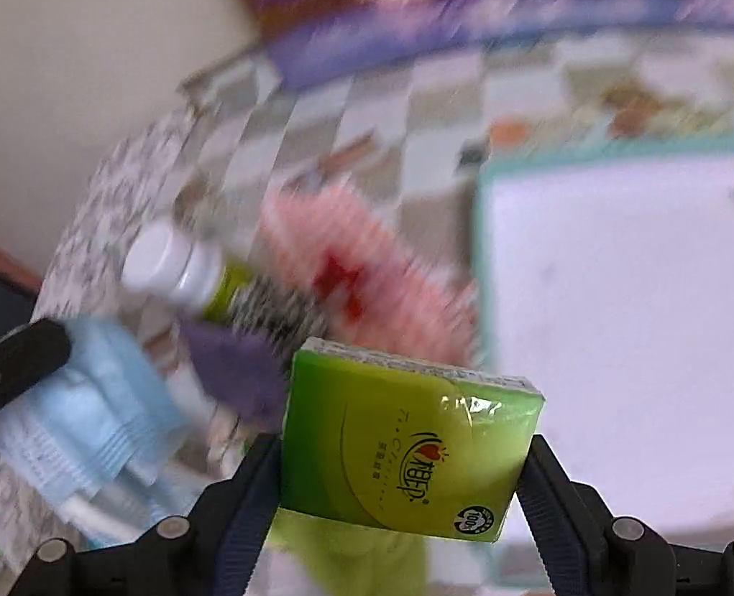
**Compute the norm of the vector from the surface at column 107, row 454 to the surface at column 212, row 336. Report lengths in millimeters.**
129

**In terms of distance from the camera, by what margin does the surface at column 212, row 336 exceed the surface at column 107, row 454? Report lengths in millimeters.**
126

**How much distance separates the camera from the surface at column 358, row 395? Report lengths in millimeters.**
101

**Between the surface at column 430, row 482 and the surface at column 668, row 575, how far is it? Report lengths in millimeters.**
62

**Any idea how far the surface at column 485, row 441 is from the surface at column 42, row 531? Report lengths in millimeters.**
539

